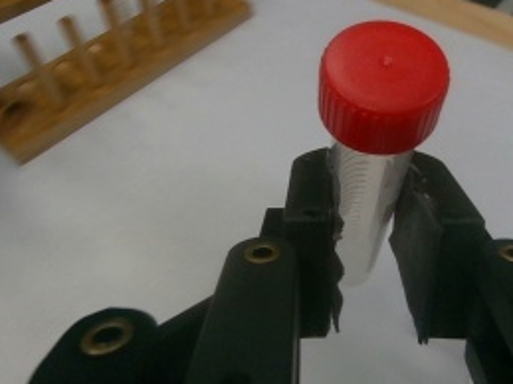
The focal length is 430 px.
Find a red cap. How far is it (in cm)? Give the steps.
Position in the image: (383, 62)
Opposite edges: (384, 22), (384, 153)
Apparent size = 153 − 22 = 131 px
Real size ≈ 2.1 cm
Depth = focal length × real size ÷ apparent size = 430 × 2.1 ÷ 131 = 6.9 cm
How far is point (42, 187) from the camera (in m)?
0.284
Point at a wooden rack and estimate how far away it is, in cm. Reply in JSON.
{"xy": [30, 111], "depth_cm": 30.6}
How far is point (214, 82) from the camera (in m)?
0.357
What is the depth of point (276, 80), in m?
0.361
